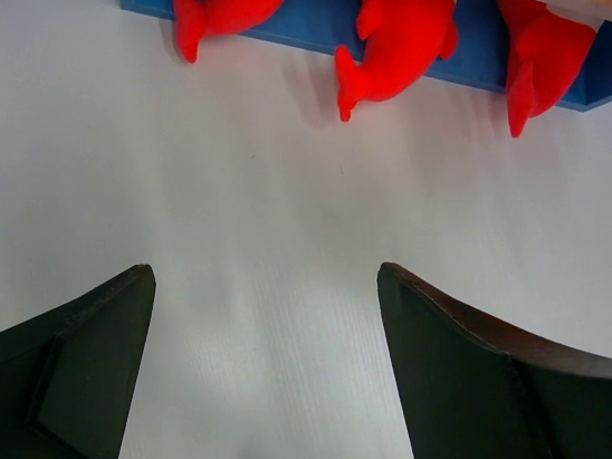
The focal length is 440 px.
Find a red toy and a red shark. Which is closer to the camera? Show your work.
Red toy: at (405, 24), depth ≈ 37.0 cm
Red shark: at (552, 45), depth ≈ 40.9 cm
Compare the depths: 37.0 < 40.9
Closer to the camera: red toy
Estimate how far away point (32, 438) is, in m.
0.074
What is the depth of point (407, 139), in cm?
43.2
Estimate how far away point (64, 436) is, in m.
0.085
